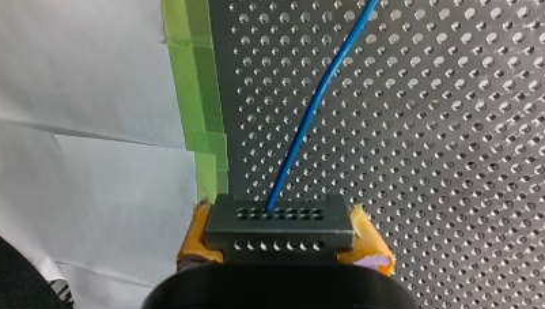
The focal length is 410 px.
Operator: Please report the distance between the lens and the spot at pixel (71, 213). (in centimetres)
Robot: ~59.0 centimetres
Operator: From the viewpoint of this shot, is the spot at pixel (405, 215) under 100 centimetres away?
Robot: yep
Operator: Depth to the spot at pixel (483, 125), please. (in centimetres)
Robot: ~38.1 centimetres
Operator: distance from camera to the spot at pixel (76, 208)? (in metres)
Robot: ~0.582 metres
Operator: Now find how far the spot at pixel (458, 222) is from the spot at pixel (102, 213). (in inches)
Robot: ~17.9 inches
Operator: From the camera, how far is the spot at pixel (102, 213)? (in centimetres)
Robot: ~57.1 centimetres
